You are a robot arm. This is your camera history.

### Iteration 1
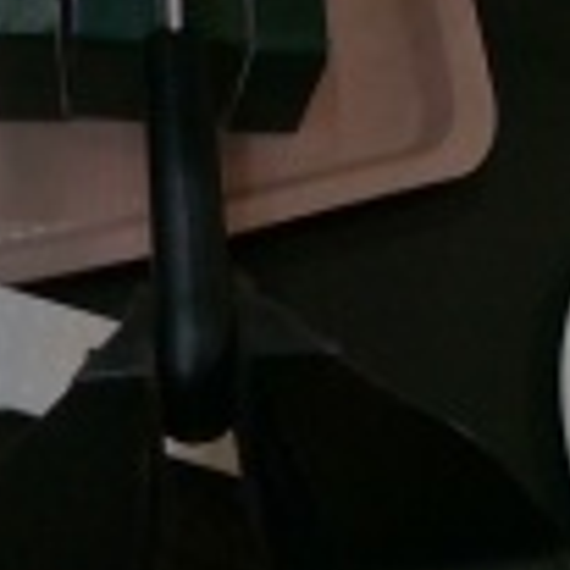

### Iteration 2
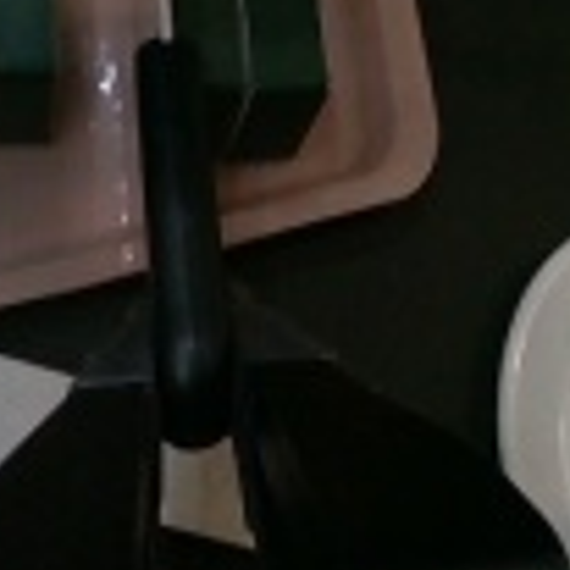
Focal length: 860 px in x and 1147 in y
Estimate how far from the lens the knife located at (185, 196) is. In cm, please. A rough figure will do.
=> Somewhere near 14cm.
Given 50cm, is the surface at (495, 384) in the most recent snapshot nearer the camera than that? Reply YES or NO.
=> YES
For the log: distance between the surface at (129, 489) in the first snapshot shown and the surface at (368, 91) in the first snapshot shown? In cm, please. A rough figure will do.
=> Somewhere around 20cm.
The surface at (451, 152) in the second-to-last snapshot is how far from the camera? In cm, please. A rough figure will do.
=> I'd estimate 26cm.
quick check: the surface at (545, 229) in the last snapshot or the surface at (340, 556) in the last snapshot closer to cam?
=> The surface at (340, 556) in the last snapshot, by the look of it.
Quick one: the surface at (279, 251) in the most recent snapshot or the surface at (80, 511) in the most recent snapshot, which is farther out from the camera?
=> The surface at (279, 251) in the most recent snapshot is the farther one.
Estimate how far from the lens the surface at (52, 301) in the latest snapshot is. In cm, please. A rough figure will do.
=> About 23cm.
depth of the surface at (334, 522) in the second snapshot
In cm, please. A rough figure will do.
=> 9cm, roughly.
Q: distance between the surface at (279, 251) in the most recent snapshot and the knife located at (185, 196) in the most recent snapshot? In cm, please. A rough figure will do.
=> Best guess: 11cm.
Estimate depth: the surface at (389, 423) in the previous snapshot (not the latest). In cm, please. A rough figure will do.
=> It's about 10cm away.
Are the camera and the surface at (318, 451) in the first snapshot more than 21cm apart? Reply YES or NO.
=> NO
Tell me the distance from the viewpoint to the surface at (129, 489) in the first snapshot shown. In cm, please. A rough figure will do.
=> 9cm or so.
